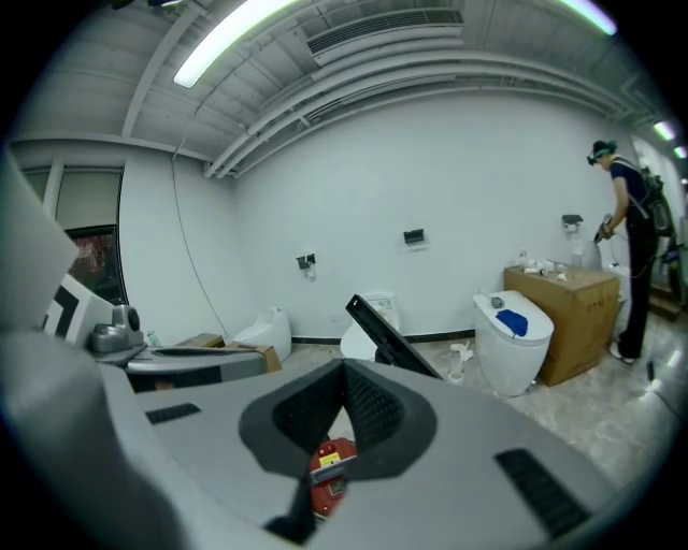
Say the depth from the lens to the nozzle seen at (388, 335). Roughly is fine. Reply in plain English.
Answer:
The depth of the nozzle seen at (388, 335) is 0.31 meters.
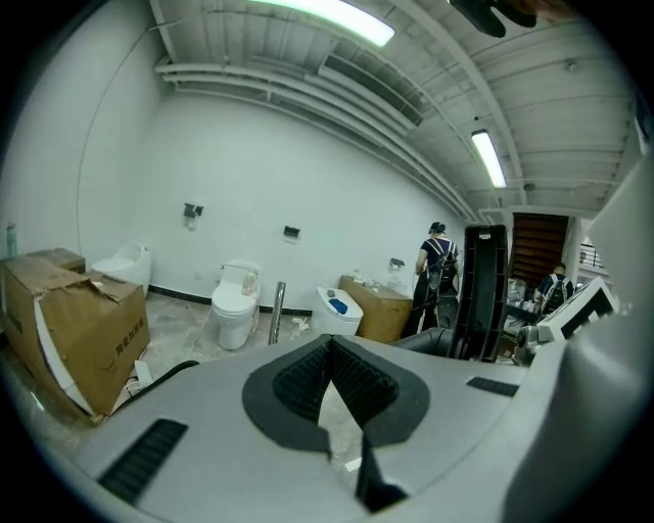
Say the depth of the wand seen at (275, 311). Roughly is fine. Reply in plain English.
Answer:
The depth of the wand seen at (275, 311) is 0.49 meters.
